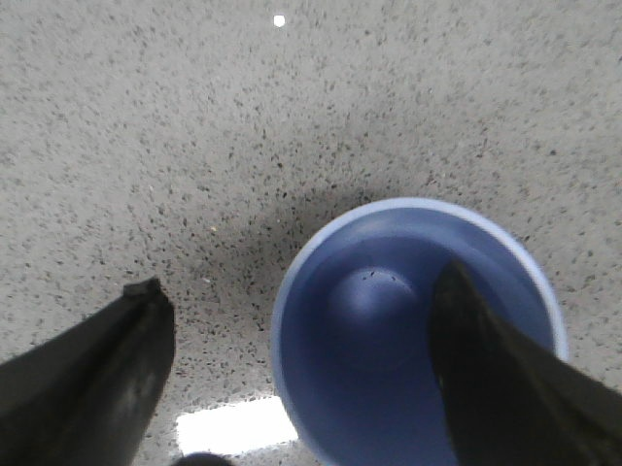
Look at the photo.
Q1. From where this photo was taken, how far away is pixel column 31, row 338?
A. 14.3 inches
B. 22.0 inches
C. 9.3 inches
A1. C.

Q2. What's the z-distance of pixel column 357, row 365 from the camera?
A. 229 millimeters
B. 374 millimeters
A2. A.

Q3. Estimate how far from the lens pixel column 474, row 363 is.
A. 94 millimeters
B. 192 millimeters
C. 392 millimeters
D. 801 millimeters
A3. A.

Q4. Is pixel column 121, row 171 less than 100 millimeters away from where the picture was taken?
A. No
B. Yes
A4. A.

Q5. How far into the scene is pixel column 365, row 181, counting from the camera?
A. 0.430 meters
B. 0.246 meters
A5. B.

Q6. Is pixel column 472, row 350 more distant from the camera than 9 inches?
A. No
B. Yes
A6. A.

